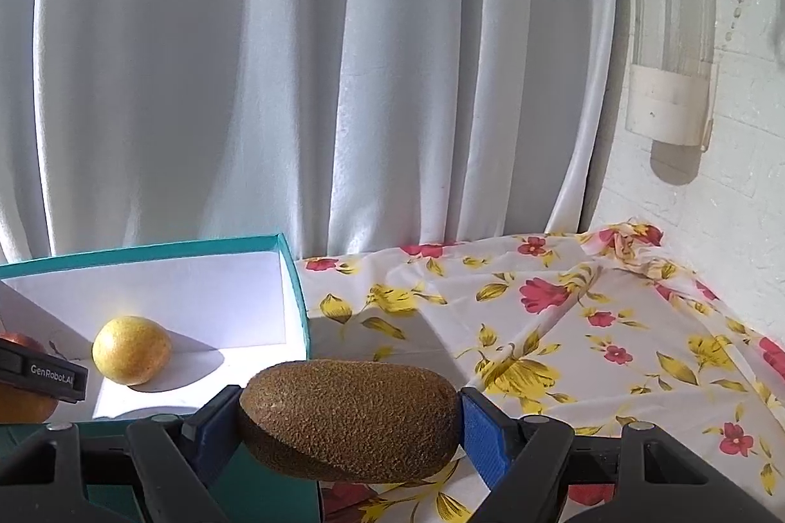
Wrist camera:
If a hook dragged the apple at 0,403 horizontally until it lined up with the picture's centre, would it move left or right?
right

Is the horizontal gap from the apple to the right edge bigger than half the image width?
yes

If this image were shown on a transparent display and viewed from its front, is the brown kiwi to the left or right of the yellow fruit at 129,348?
right

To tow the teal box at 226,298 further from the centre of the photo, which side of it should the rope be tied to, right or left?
left

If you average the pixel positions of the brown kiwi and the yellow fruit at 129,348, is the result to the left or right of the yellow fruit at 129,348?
right

